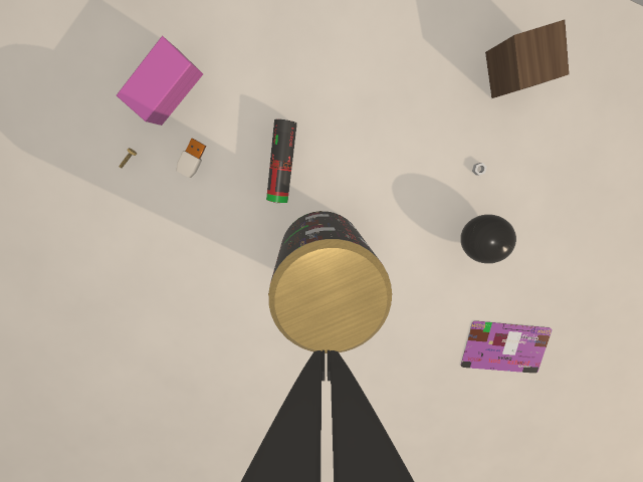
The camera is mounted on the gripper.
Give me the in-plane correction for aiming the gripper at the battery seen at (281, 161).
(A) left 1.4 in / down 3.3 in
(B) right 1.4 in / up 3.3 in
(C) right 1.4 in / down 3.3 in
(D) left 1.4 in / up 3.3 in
D

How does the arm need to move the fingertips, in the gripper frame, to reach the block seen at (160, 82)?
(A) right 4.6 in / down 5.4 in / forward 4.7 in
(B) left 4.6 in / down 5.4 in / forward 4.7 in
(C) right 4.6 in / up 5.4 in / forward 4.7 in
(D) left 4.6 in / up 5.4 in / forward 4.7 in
D

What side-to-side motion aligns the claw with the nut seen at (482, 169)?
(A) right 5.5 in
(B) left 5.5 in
A

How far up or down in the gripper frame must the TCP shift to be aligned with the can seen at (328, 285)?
up 0.5 in

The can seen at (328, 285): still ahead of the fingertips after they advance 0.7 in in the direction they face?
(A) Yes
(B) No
A

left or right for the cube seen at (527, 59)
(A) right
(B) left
A

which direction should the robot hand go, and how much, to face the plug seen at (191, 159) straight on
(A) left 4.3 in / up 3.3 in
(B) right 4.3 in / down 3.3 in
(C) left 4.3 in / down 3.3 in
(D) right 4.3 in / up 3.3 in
A

